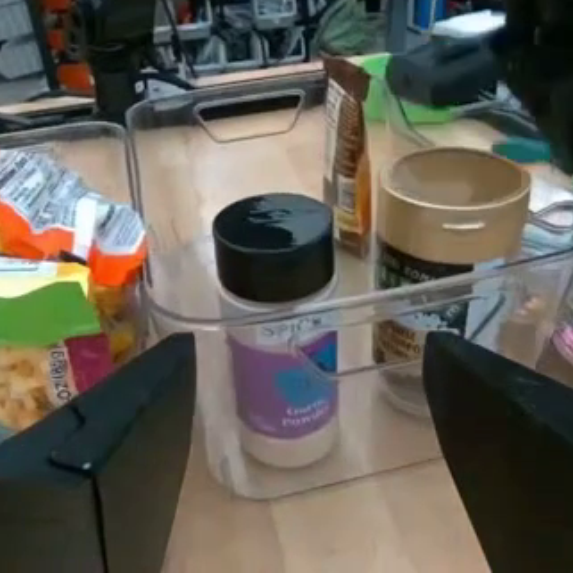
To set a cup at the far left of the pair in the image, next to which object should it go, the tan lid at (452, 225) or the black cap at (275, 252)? the black cap
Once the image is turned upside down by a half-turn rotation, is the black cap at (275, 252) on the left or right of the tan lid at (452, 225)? right
